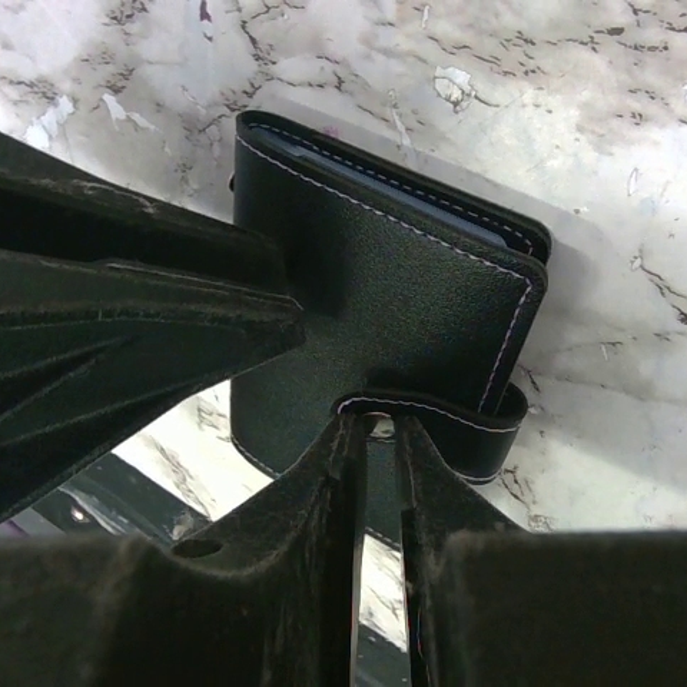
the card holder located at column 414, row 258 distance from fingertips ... 4.4 cm.
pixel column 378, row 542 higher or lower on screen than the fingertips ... Lower.
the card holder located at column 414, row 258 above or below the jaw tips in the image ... Above.
